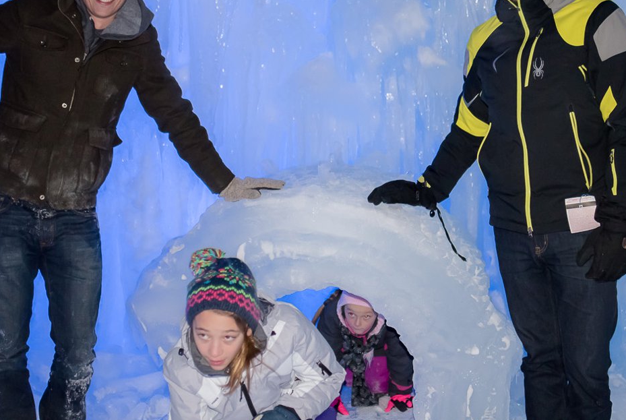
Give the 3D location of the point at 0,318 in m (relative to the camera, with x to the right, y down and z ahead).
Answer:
(-1.04, 0.36, 2.68)

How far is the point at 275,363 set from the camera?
2.38 metres

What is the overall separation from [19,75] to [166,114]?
51cm

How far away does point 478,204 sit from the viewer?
3.83 meters

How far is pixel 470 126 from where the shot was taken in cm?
267

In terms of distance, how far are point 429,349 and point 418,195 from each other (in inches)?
21.9

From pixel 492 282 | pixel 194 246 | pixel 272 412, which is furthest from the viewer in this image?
pixel 492 282

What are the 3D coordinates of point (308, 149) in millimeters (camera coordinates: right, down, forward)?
(-17, -351, 4446)

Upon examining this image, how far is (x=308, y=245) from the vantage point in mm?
2721

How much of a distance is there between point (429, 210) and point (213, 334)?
977mm

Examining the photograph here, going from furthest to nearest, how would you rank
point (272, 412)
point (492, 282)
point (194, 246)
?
1. point (492, 282)
2. point (194, 246)
3. point (272, 412)

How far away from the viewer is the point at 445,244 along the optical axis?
108 inches

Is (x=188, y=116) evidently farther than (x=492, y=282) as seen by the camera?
No

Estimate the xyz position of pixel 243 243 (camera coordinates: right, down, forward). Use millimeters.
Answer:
(-241, 118, 2748)

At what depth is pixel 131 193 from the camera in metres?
4.68

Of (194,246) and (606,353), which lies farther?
(194,246)

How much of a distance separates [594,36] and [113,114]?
1646 mm

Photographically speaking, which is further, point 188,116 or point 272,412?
point 188,116

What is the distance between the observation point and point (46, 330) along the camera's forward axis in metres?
4.71

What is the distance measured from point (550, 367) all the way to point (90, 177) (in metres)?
1.67

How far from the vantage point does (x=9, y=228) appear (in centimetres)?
264

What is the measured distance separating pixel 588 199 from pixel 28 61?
1.88 m

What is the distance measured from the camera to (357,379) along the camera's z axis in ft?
12.6
